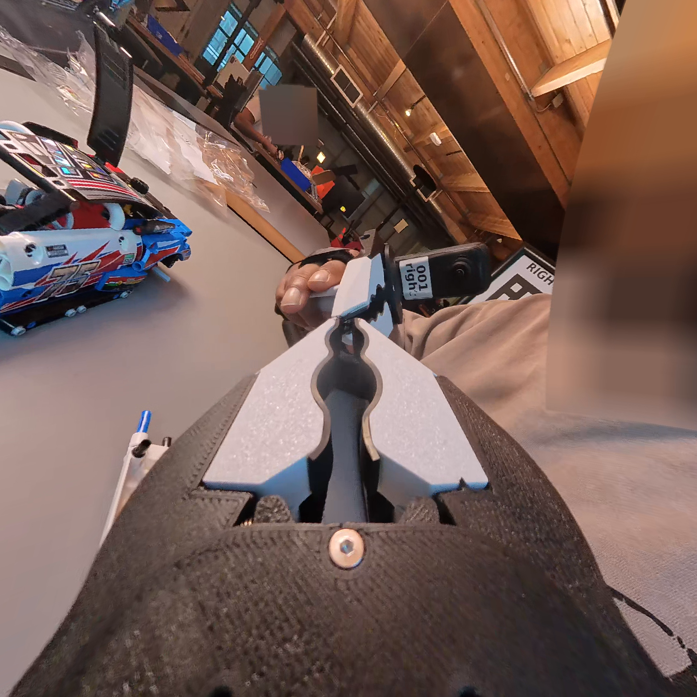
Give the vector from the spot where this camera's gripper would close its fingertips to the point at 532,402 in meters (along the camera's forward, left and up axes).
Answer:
(0.109, -0.165, -0.063)

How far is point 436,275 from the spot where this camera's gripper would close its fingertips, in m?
0.15

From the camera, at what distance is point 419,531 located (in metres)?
0.05

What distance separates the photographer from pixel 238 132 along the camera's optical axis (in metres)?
2.56

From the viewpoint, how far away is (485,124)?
345.3cm

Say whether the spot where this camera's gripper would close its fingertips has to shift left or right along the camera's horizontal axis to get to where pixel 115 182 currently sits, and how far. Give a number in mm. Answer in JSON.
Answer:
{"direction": "left", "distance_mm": 159}

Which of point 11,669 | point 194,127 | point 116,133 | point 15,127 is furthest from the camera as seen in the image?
point 194,127

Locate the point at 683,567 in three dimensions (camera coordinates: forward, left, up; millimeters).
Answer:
(157, -180, -117)

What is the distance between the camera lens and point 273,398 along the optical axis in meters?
0.09

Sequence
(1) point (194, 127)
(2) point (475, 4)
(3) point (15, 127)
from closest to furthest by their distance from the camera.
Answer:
(3) point (15, 127) < (1) point (194, 127) < (2) point (475, 4)

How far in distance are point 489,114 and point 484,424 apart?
14.952 feet

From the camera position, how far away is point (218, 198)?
1.757ft

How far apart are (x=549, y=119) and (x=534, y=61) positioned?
0.59 m

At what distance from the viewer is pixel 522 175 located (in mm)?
3700

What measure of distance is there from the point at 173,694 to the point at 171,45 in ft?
14.22

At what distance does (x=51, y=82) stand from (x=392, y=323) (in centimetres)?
54.1

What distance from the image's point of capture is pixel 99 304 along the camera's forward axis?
208 mm

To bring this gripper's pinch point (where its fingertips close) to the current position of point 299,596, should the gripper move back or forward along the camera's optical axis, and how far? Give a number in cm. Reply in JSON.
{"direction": "back", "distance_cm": 10.8}

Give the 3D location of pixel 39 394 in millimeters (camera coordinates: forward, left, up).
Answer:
(145, 153, -23)

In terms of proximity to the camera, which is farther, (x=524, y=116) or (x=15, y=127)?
(x=524, y=116)

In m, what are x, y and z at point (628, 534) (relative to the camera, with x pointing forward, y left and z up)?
(0.176, -0.168, -0.112)

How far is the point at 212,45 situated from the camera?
421.4 centimetres

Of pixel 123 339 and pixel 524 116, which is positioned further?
pixel 524 116

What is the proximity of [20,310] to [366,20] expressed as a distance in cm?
710.9

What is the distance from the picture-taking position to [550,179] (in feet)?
11.96

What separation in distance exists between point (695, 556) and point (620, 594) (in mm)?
45

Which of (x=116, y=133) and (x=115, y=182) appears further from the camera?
(x=116, y=133)
